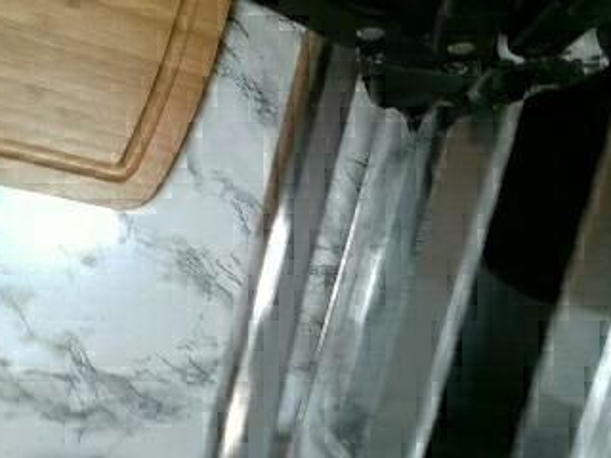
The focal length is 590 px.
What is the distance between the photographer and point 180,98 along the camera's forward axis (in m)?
0.32

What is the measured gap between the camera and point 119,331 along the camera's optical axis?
0.35m

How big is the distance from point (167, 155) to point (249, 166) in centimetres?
5.2

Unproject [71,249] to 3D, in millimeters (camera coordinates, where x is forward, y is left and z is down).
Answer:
(339, 132, 11)

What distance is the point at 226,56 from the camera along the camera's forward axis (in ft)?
1.14

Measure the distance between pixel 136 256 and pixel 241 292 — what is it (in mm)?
65

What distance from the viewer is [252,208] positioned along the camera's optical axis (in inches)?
14.17

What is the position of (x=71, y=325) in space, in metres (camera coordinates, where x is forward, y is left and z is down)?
(0.344, 0.134, 0.055)

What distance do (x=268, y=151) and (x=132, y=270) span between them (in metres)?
0.11

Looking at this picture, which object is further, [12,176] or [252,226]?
[252,226]

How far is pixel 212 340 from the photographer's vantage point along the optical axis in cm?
36.3

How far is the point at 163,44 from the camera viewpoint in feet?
1.05

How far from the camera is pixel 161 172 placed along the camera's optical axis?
326 mm

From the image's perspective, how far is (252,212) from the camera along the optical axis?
0.36 meters

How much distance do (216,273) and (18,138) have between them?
0.13m

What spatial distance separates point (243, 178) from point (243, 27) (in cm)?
8.8

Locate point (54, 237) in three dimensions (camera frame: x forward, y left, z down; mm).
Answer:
(336, 140, 5)

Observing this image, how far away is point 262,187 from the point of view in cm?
36.0

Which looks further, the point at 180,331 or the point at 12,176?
the point at 180,331

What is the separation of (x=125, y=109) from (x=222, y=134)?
0.06 metres

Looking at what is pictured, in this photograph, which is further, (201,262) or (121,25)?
(201,262)
